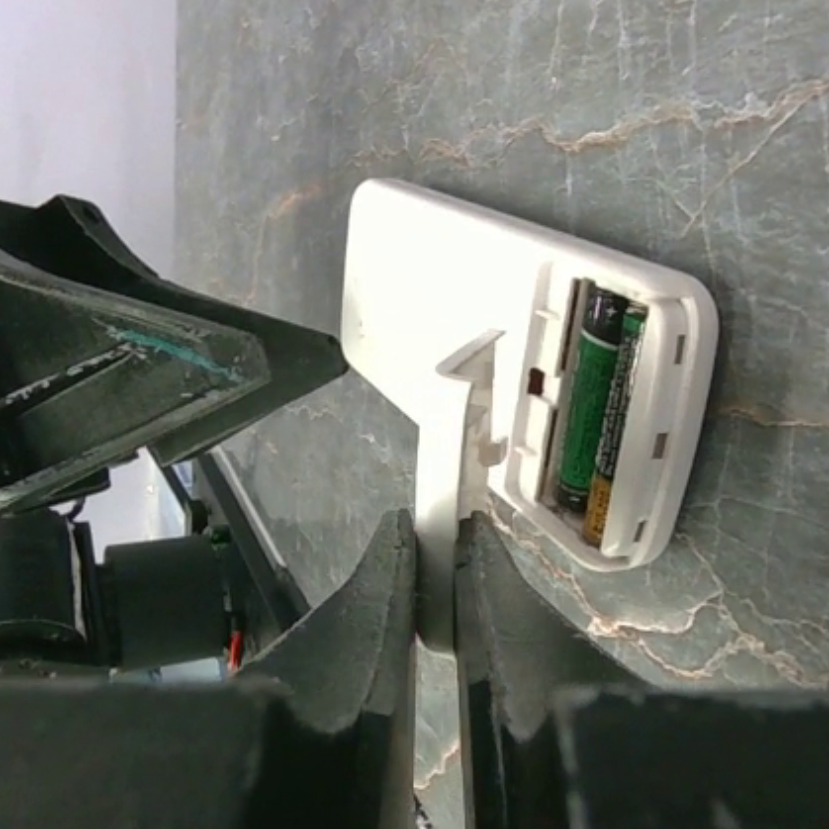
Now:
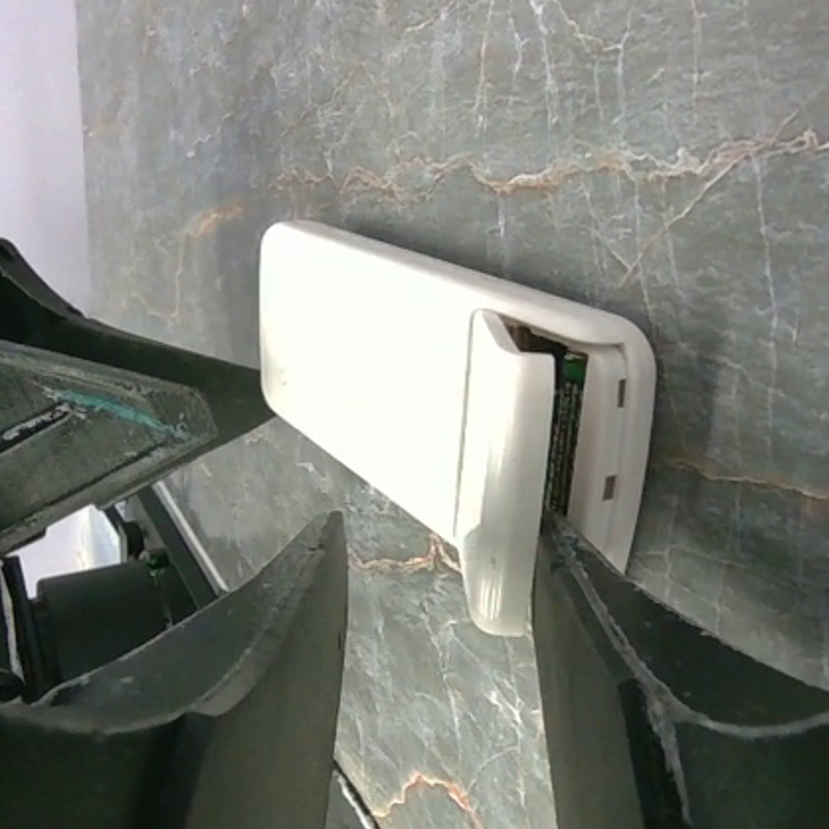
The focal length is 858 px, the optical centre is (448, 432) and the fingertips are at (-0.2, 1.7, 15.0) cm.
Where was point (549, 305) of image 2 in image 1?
[612, 258]
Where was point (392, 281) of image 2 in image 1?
[464, 236]
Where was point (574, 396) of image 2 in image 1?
[632, 351]
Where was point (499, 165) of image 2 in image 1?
[570, 124]
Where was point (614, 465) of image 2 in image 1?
[667, 423]
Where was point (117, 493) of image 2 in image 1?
[173, 438]
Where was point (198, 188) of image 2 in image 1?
[280, 171]
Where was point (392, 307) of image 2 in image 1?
[458, 262]
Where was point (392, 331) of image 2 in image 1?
[456, 285]
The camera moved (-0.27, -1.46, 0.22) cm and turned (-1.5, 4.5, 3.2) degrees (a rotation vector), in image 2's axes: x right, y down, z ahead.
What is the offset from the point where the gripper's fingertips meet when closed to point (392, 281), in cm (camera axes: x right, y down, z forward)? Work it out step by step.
Match in image 1: (464, 236)
Lens distortion: small
With the camera's turn undone = (464, 236) rotated by (1.5, -4.5, -3.2) degrees = (385, 213)
Parallax in y = 213 - 281 = -68 px
Pixels from centre = 213 - 432 = -219 px
Depth = (focal length * move down - pixels from centre * move ahead) / parallax = (858 * (-1.46) - (-219) * 0.22) / (-68) = (-1252.68 - (-48.18)) / (-68) = -1204.5 / (-68) = 17.7 cm
Right of the camera = (x - centre x) * depth / focal length = (392 - 448) * 17.7 / 858 = -1.2 cm
Down from the camera = (y - centre y) * depth / focal length = (281 - 432) * 17.7 / 858 = -3.1 cm
From the fingertips = (right, down, depth) - fingertips = (-1.2, -3.1, 17.7) - (-0.2, 1.7, 15.0) = (-1.0, -4.8, 2.7) cm
Between the fingers? no
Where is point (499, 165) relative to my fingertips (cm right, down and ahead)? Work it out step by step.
Match in image 1: (570, 124)
Lens distortion: small
With the camera's turn undone = (570, 124) rotated by (1.5, -4.5, -3.2) degrees = (485, 96)
Parallax in y = 96 - 165 = -69 px
Pixels from centre = 96 - 432 = -336 px
Depth = (focal length * move down - pixels from centre * move ahead) / parallax = (858 * (-1.46) - (-336) * 0.22) / (-69) = (-1252.68 - (-73.92)) / (-69) = -1178.76 / (-69) = 17.1 cm
Right of the camera = (x - centre x) * depth / focal length = (499 - 448) * 17.1 / 858 = 1.0 cm
Down from the camera = (y - centre y) * depth / focal length = (165 - 432) * 17.1 / 858 = -5.3 cm
From the fingertips = (right, down, depth) - fingertips = (1.0, -5.3, 17.1) - (-0.2, 1.7, 15.0) = (1.2, -7.0, 2.1) cm
Between the fingers? no
